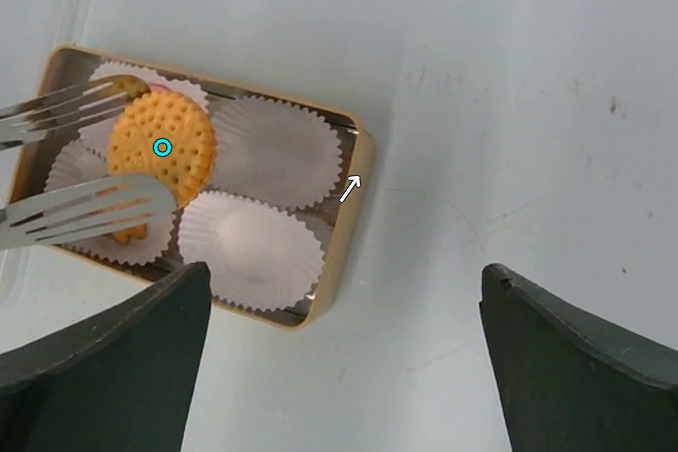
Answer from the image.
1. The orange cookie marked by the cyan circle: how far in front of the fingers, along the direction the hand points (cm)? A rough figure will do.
7cm.
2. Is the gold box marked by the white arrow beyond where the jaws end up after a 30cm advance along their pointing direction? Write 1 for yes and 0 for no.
0
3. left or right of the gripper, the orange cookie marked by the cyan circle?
Left.
